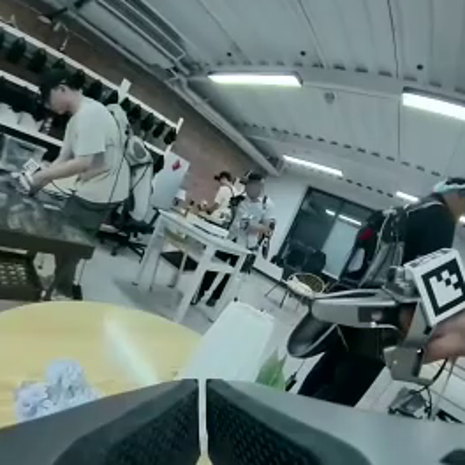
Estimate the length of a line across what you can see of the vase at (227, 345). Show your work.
Actual size: about 6.2 cm
Endpoints: (205, 333), (263, 364)
Apparent size = sqrt((263 - 205)^2 + (364 - 333)^2) = 66 px
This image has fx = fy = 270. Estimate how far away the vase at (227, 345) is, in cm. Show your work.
Depth = focal length * actual size / apparent size = 270 * 6.2 / 66 = 25.4 cm
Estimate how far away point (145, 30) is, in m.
2.546
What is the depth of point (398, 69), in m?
1.789
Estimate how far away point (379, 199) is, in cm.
426.4
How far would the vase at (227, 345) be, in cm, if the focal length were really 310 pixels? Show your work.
Depth = focal length * actual size / apparent size = 310 * 6.2 / 66 = 29.1 cm
